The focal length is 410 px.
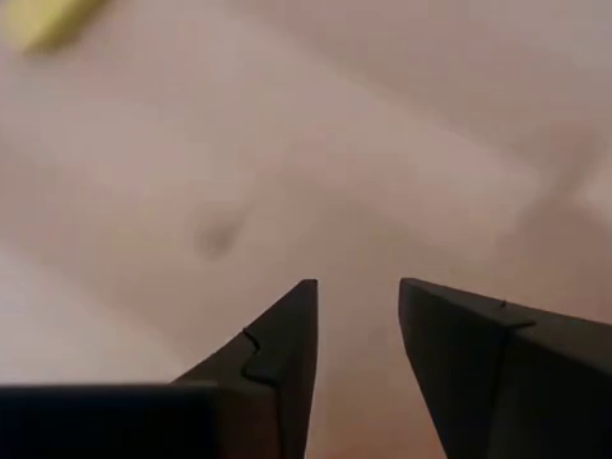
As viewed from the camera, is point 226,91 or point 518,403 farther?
point 226,91

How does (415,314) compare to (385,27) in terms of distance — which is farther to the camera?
(385,27)

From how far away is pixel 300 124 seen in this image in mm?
171

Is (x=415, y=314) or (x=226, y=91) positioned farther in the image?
(x=226, y=91)

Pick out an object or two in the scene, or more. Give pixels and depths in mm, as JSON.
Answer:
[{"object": "yellow block", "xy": [40, 19], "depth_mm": 176}]

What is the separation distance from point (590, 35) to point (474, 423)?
0.529ft

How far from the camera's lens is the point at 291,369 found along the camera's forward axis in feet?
0.211

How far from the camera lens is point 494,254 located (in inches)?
6.50

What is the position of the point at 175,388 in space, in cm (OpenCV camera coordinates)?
(-1.1, 1.4, 3.7)

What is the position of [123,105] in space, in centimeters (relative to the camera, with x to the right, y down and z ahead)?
(-7.8, -5.3, 18.0)

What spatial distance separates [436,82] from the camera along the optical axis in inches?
6.42

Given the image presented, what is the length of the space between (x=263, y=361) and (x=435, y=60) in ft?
0.473

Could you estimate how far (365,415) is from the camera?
0.177 m

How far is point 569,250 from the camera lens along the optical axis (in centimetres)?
16.1

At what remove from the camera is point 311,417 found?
18.0cm

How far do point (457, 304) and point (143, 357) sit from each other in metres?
0.153

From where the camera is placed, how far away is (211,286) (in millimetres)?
181

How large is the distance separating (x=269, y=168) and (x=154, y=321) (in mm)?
84
